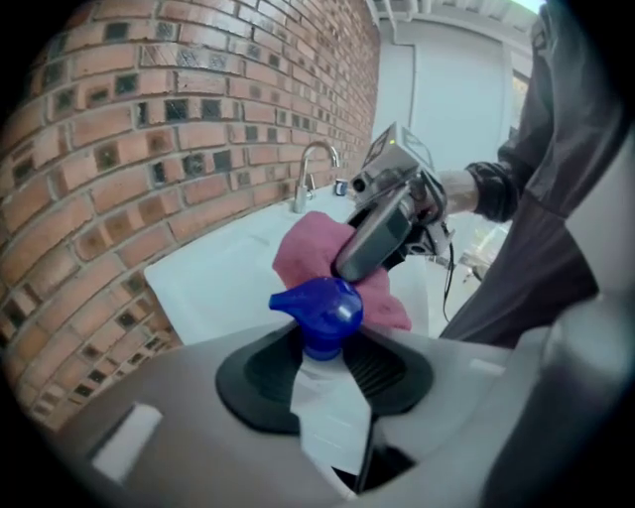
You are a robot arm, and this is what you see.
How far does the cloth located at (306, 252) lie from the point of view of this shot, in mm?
117 millimeters.
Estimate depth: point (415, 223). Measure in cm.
15.1 centimeters.
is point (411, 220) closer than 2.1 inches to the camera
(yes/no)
No.
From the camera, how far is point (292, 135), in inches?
17.9 inches.
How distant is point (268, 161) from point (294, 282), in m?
0.457 meters.
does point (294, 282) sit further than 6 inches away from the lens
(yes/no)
No.
